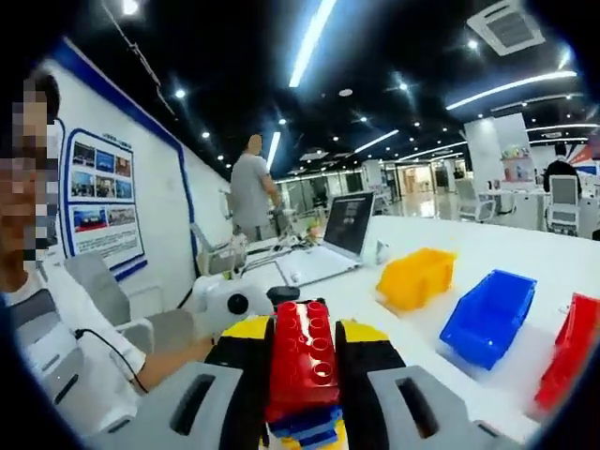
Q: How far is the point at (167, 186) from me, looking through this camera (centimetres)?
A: From where the picture was taken, the point at (167, 186) is about 227.0 cm away.
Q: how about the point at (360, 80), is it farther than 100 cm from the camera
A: yes
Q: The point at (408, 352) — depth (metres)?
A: The point at (408, 352) has a depth from the camera of 0.236 m.
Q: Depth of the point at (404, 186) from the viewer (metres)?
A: The distance between the lens and the point at (404, 186) is 5.070 m.
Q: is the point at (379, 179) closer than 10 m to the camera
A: yes
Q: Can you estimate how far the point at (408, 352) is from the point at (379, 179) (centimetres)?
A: A string stretched from the point at (379, 179) to the point at (408, 352) would measure 550.2 cm.
